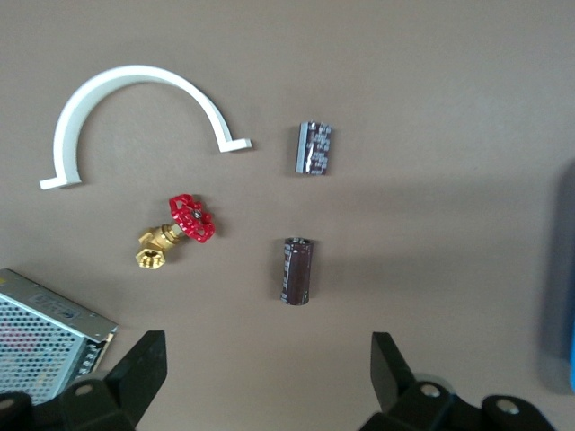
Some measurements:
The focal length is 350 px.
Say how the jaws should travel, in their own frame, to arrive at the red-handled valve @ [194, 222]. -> 76 millimetres left; 46 millimetres up; 152 millimetres forward
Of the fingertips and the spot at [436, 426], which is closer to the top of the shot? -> the fingertips
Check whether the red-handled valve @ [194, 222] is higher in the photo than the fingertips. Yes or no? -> yes
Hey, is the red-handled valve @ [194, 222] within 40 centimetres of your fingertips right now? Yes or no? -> yes
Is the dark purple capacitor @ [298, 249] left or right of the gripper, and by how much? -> 18 millimetres right
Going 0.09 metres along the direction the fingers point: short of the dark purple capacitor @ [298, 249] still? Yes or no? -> yes
